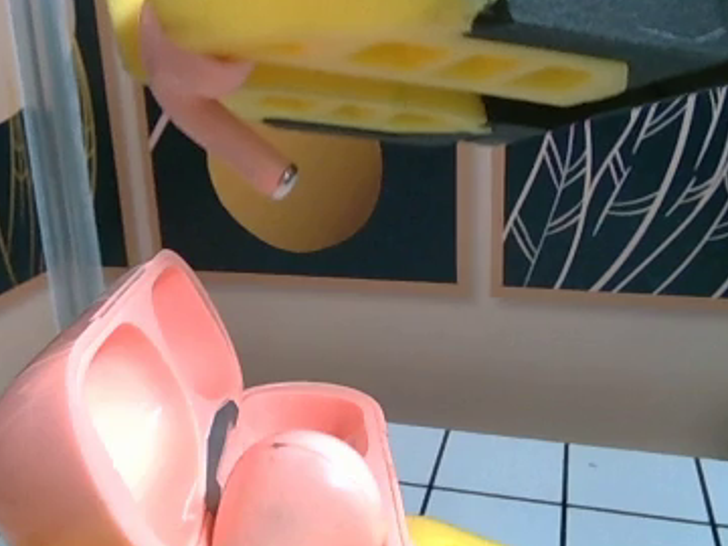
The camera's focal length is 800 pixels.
Input: Is the camera closer to point [211, 267] than to point [619, 538]? True or false?
Output: False.
Input: Is the camera closer to point [3, 456] than to point [629, 401]? True or false?
Output: True.
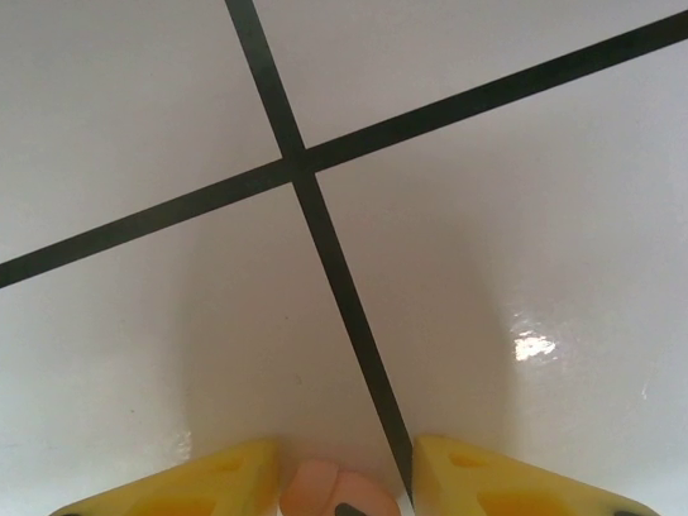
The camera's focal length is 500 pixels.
Input: Is the camera closer to point [253, 511] than to point [28, 416]? True or false?
Output: True.
